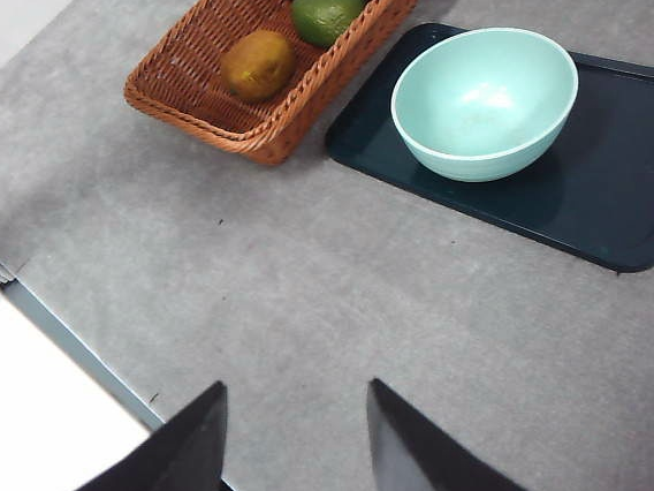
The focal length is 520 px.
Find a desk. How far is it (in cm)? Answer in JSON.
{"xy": [297, 287], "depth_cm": 39.9}
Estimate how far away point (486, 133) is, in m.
0.402
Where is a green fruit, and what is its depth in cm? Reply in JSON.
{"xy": [328, 16], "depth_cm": 45.5}
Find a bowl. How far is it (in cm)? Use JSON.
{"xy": [484, 102], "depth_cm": 40.7}
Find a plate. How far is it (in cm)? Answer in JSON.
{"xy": [597, 171], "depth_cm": 36.1}
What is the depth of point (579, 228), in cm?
34.4
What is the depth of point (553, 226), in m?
0.351
